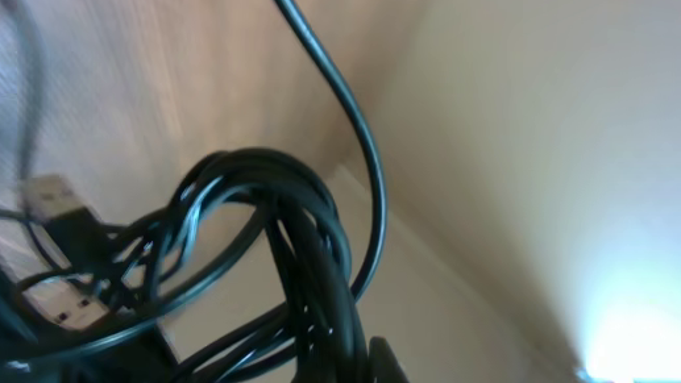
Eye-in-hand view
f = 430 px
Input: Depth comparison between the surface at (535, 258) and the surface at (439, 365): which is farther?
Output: The surface at (439, 365)
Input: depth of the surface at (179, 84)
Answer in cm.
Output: 29.0 centimeters
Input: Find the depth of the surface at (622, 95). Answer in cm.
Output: 47.4 centimeters
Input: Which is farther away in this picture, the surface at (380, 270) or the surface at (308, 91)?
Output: The surface at (380, 270)
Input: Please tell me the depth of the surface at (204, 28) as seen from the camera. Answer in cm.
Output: 26.8 centimeters
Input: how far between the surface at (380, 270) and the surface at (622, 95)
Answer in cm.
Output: 60.0 centimeters
